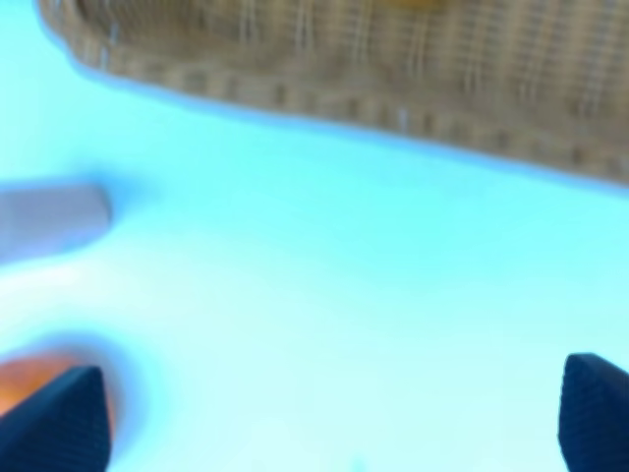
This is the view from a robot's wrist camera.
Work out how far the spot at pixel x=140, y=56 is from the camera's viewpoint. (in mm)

Depth: 208 mm.

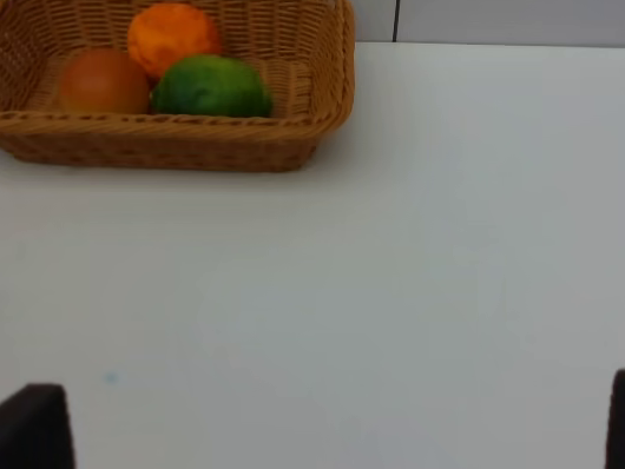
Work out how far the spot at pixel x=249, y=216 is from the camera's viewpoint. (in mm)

Depth: 526 mm.

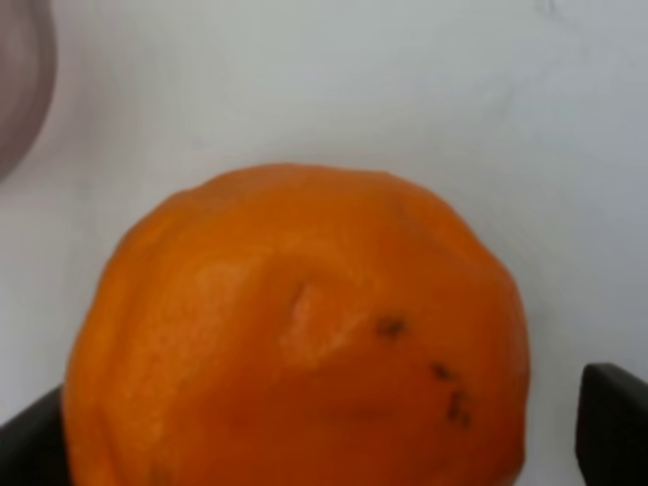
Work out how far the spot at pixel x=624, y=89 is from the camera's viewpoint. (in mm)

Depth: 126 mm.

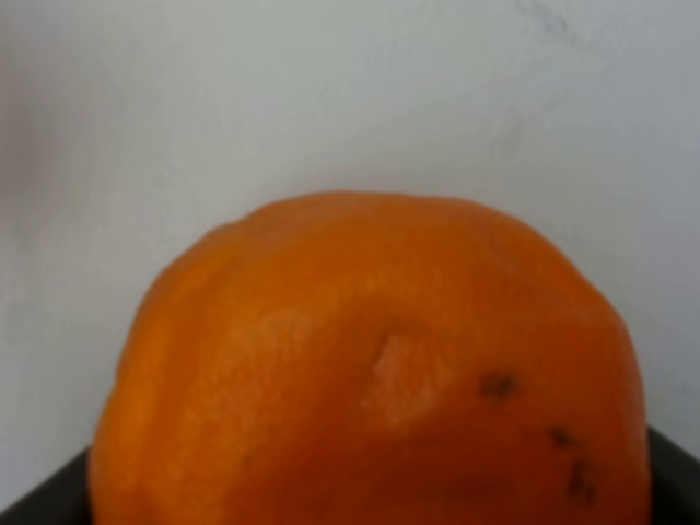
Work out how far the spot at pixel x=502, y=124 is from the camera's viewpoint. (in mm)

Depth: 121 mm.

